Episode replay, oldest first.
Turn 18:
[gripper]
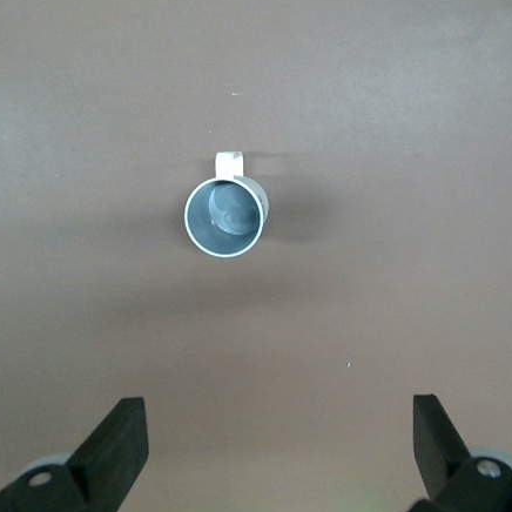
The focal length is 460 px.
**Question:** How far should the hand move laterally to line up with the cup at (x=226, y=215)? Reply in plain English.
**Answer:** For the cup at (x=226, y=215): 3.6in to the left.

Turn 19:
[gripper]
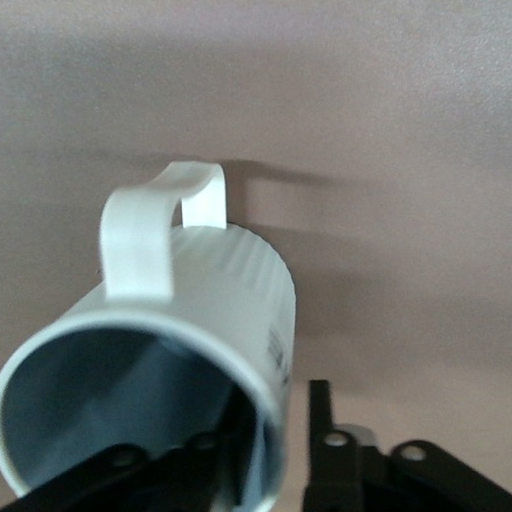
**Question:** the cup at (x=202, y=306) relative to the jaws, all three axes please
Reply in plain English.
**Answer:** To get to the cup at (x=202, y=306): 0.9in to the left, 1.7in up and 1.0in back.

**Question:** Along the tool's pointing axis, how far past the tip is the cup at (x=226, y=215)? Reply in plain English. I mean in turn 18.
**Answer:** Roughly 16.0in.

